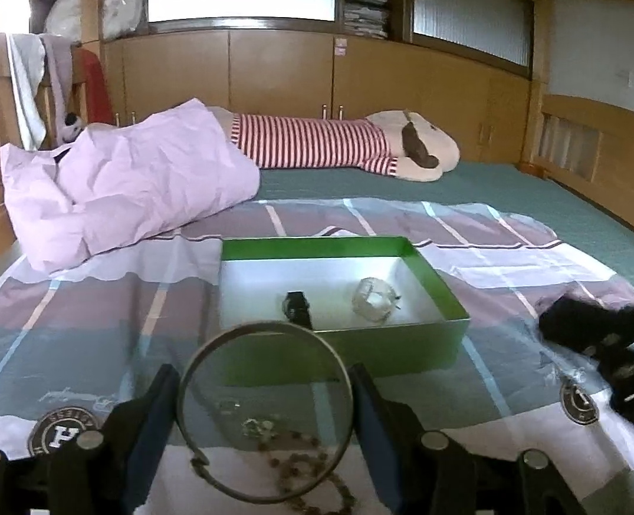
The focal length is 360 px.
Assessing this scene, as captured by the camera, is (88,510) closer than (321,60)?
Yes

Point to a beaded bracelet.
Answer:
(312,479)

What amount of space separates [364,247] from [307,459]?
32.4 centimetres

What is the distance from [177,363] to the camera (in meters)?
0.365

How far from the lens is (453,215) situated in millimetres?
832

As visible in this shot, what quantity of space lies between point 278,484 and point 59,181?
63.7cm

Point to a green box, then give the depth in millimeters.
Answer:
(432, 287), 456 millimeters

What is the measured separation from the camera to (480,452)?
295mm

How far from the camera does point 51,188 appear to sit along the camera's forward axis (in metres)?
0.503

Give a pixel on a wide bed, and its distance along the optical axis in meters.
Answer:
(526, 270), 0.639 meters

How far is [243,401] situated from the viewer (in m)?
0.334

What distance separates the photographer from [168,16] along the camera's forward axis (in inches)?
40.66

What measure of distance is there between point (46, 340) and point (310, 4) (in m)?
1.381

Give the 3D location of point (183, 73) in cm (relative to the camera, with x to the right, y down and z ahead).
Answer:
(-44.5, -65.7, 109.6)

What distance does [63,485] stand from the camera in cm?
4.7

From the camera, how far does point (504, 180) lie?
1289 mm

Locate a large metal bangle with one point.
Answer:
(202, 376)

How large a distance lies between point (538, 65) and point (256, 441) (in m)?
1.929

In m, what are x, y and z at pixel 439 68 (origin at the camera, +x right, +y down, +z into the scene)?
(0.537, -0.790, 1.315)

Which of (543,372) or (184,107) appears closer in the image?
(543,372)

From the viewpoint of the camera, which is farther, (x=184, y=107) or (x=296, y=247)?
(x=184, y=107)
